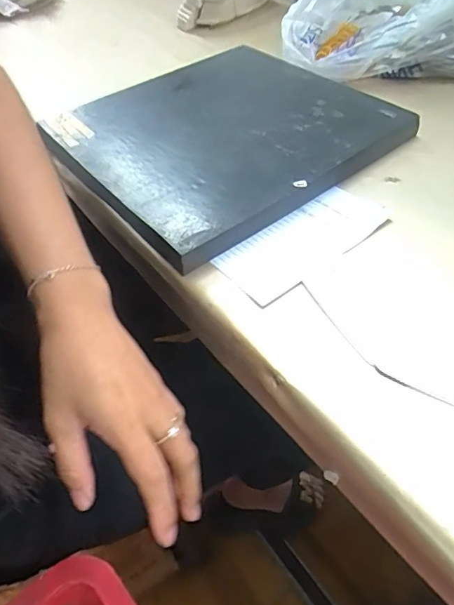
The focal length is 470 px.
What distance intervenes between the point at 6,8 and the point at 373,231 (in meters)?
0.847

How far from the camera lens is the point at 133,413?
0.297 metres

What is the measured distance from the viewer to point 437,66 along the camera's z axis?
0.557 meters

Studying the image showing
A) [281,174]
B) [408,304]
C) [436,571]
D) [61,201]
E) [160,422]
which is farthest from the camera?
[281,174]

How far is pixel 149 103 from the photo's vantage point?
56.1 cm

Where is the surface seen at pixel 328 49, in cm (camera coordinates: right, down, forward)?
(12.7, -31.9, 57.6)

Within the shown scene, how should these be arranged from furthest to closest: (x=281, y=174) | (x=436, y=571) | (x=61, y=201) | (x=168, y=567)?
(x=168, y=567)
(x=281, y=174)
(x=61, y=201)
(x=436, y=571)

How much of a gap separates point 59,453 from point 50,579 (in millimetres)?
173

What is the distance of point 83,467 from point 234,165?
30.0cm

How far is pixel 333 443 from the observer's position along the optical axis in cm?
29.0

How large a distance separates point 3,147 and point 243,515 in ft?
2.510

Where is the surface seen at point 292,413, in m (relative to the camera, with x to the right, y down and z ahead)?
(0.043, 0.073, 0.316)

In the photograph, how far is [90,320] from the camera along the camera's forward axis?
0.314 m

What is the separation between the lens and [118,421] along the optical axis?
0.955ft

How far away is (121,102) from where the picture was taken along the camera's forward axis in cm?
56.4

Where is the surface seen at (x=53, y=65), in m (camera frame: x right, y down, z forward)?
(-0.316, -0.433, 0.859)

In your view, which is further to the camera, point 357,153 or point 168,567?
point 168,567

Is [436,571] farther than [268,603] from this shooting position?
No

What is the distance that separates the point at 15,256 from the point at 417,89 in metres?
0.502

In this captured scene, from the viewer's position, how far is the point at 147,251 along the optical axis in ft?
1.378

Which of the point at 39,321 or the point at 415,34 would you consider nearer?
the point at 39,321

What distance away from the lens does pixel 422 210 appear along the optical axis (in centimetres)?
40.8

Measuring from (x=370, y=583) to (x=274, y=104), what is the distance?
78.3 cm
